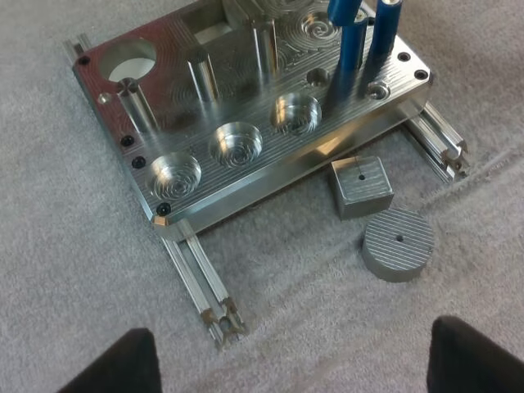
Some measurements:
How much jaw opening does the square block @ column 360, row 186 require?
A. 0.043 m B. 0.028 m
A. 0.043 m
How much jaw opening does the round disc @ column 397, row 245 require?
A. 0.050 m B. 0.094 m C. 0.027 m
A. 0.050 m
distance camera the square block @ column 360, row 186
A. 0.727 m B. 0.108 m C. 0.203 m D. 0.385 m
D. 0.385 m
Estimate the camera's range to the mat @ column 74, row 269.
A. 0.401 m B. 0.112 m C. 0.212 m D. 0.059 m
A. 0.401 m
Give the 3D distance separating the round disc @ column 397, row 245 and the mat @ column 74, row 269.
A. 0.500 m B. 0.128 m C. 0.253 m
C. 0.253 m
